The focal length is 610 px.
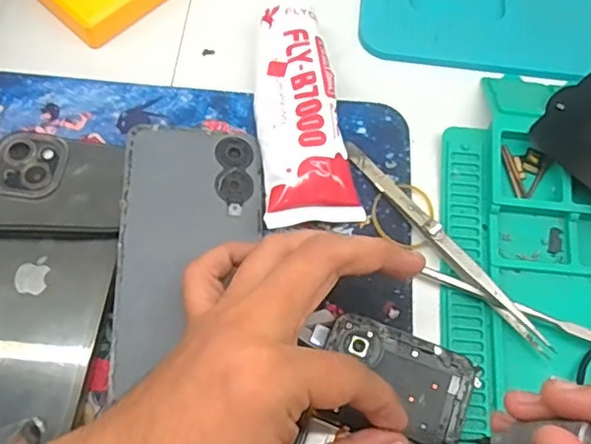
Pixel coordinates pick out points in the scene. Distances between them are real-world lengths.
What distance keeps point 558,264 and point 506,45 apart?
153 mm

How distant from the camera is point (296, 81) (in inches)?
13.38

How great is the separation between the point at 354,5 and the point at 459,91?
0.300ft

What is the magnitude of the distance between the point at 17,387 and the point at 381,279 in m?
0.185

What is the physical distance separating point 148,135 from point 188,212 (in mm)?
49

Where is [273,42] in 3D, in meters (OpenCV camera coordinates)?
(-0.012, -0.104, 0.352)

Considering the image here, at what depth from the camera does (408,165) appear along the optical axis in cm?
35.7

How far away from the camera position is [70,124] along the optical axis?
14.09 inches

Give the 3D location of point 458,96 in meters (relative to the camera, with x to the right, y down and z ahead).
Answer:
(0.103, -0.079, 0.381)

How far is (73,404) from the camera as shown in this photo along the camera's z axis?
0.942 feet

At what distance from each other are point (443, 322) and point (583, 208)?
10.4cm

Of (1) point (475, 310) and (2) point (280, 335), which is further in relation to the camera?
(1) point (475, 310)

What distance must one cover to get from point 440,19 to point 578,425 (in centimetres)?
28.1

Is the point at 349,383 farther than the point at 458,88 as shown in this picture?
No

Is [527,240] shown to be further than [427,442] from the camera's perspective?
Yes

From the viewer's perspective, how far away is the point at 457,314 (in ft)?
1.054

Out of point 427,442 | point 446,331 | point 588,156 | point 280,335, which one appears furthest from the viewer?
point 588,156

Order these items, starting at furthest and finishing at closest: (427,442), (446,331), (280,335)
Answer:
(446,331)
(427,442)
(280,335)

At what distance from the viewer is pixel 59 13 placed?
0.375 metres

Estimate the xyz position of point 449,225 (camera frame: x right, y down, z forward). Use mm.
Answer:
(87, 2, 341)

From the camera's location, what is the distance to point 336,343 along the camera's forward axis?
0.305 m

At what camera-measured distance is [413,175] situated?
356 millimetres

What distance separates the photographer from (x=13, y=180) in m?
0.328
